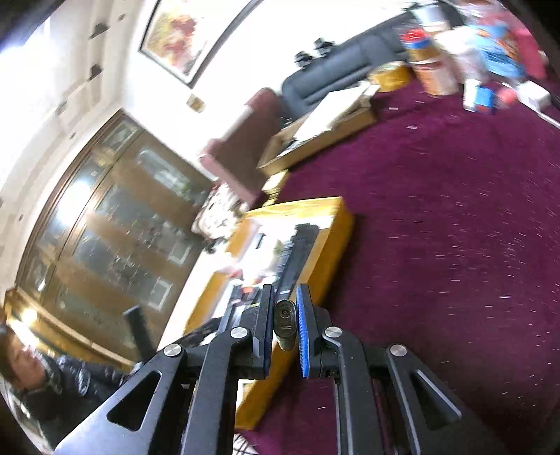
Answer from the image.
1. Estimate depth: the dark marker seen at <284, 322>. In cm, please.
About 10.5 centimeters.
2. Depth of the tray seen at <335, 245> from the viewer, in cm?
Roughly 25.6 centimeters.
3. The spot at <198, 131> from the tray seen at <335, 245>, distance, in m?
It comes to 2.961 meters.
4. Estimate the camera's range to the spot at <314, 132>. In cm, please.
The camera is 42.8 centimeters from the spot at <314, 132>.
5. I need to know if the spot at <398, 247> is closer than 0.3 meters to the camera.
yes
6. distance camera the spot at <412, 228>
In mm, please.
Approximately 208 millimeters.
